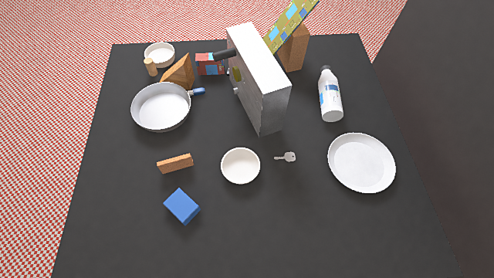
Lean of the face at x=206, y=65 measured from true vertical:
0°
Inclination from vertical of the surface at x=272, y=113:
0°
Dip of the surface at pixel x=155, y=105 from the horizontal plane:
0°
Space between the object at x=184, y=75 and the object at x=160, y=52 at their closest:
22 mm
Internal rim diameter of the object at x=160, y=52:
84 mm
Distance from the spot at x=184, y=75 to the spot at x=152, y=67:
120 mm
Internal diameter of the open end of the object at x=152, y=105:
148 mm
